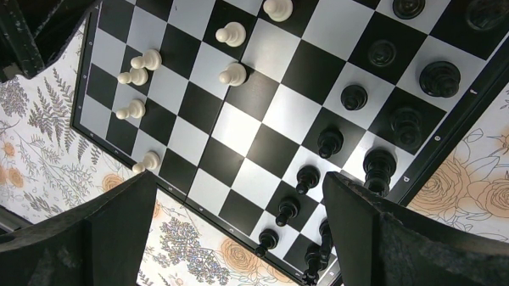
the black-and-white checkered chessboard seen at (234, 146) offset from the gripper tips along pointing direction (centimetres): 7.7
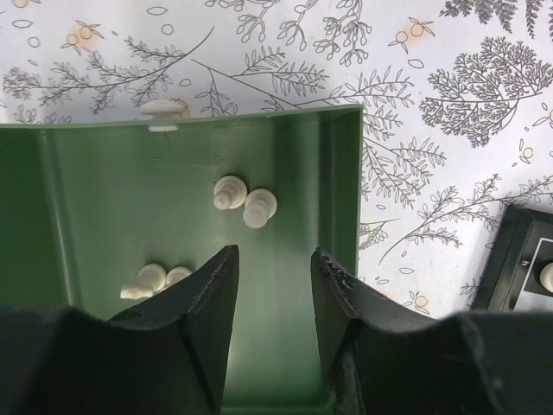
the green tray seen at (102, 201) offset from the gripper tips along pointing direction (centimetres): 5.8
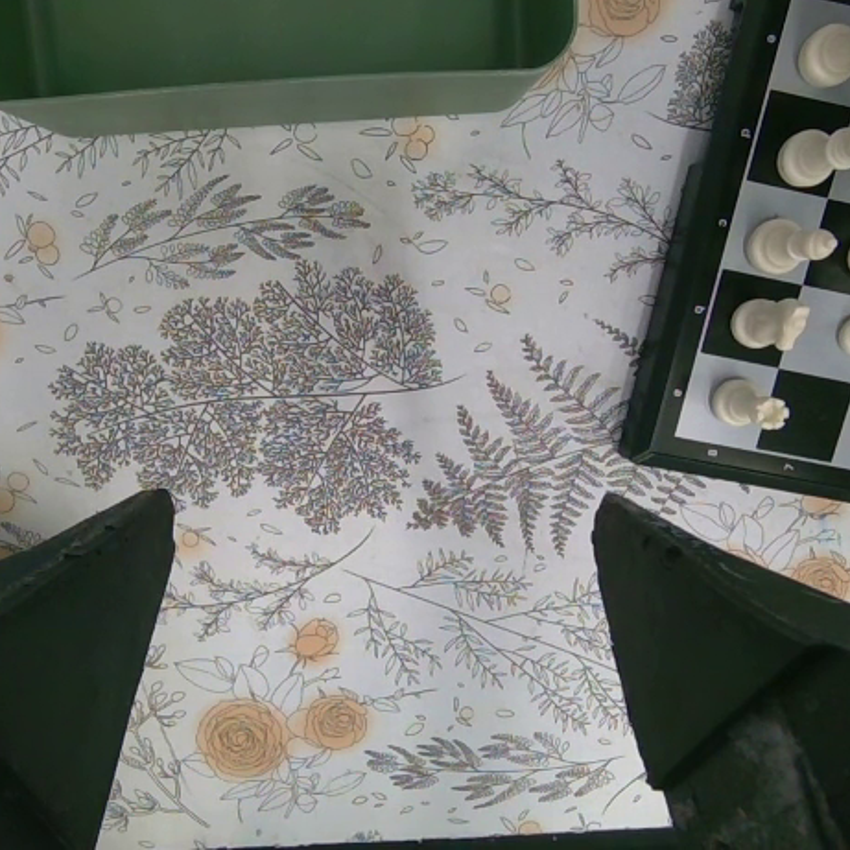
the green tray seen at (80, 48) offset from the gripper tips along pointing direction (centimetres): 18.3
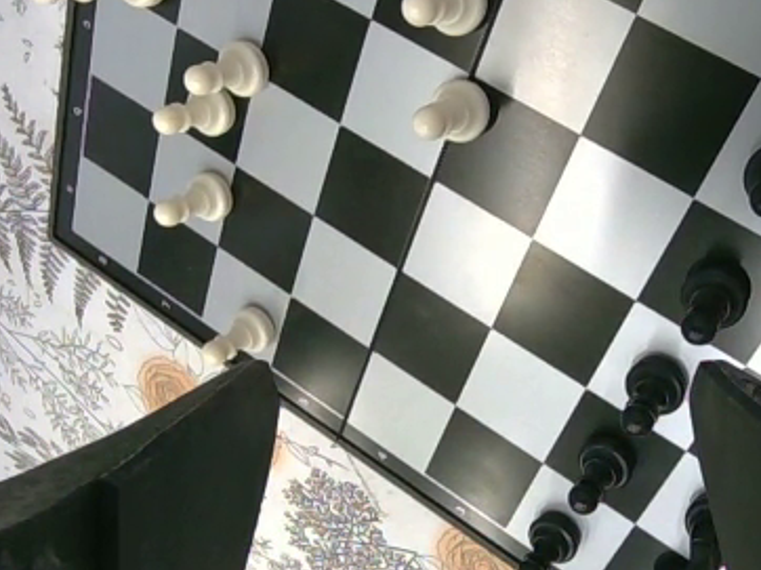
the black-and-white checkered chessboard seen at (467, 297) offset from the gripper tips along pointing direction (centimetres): 6.6
